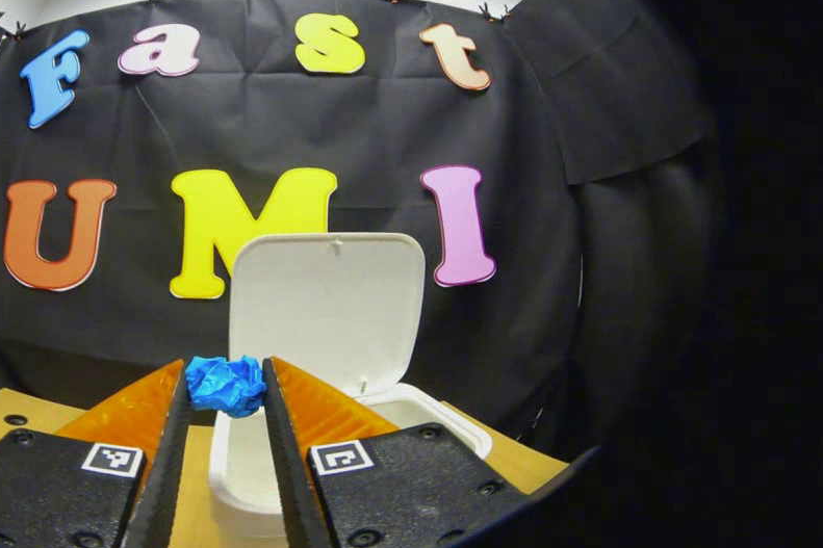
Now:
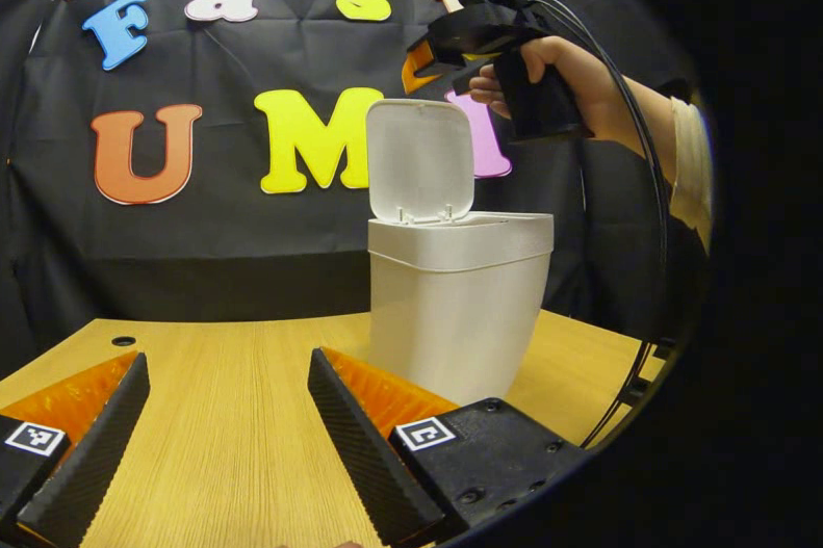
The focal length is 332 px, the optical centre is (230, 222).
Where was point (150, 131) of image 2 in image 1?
[60, 208]
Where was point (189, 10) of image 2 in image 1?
[123, 61]
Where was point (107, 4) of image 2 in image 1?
[47, 48]
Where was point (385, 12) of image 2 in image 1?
[357, 62]
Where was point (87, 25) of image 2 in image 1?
[24, 72]
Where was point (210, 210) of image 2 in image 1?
[108, 307]
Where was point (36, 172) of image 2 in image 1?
out of view
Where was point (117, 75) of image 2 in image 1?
[40, 135]
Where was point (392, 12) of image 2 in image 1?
[367, 62]
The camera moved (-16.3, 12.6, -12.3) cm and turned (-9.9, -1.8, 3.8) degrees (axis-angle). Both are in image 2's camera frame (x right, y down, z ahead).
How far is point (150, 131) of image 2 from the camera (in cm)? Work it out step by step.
In image 1: (60, 208)
Lens distortion: too large to triangulate
Depth ≈ 79.6 cm
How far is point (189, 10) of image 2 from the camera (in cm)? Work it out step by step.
In image 1: (123, 61)
Lens distortion: too large to triangulate
Depth ≈ 79.6 cm
